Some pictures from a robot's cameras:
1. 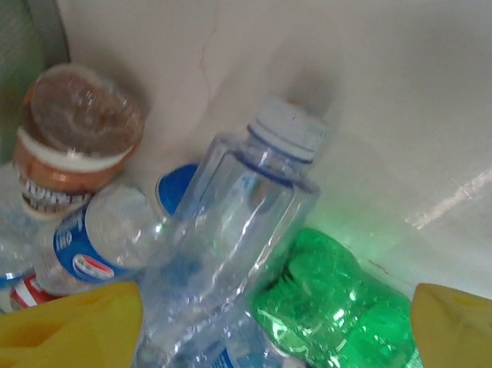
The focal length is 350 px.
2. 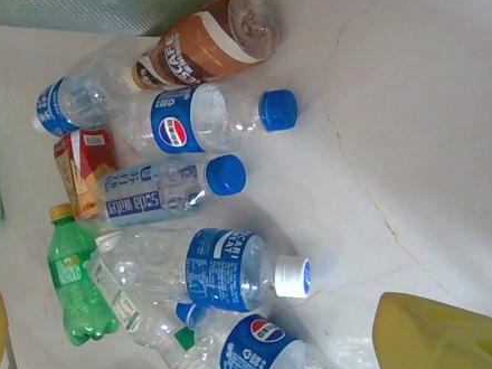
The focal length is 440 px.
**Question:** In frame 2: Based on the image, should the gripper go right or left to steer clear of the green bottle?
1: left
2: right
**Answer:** 2

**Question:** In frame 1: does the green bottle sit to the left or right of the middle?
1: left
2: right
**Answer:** 2

